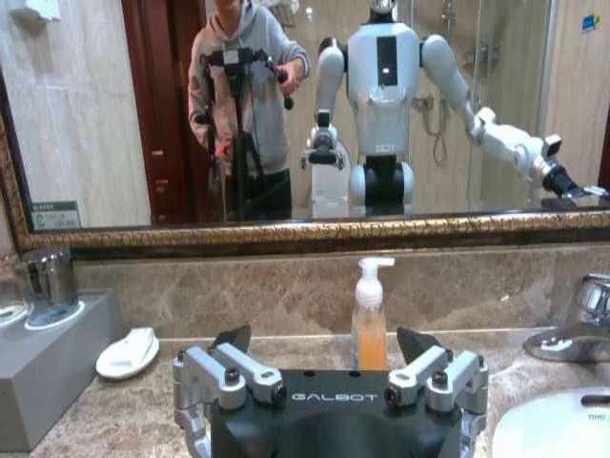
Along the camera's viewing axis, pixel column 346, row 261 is 47.7 centimetres out.
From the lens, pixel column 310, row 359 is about 45.3 centimetres away.
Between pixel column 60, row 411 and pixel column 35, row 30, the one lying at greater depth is pixel column 35, row 30.
